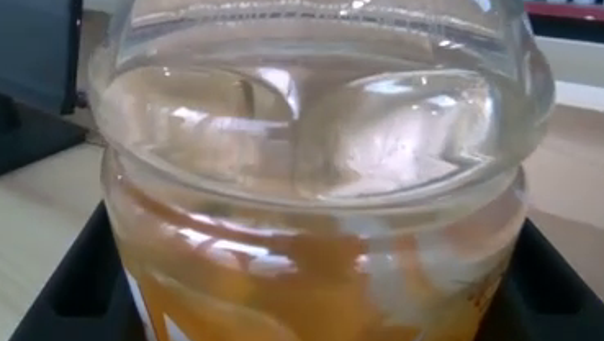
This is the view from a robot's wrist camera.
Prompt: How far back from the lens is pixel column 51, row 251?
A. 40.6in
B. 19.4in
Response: B

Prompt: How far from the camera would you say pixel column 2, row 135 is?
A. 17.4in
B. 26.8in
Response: B

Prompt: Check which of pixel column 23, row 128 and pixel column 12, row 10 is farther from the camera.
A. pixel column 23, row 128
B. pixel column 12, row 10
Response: A

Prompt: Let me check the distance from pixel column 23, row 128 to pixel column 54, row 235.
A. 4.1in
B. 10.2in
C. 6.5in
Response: B

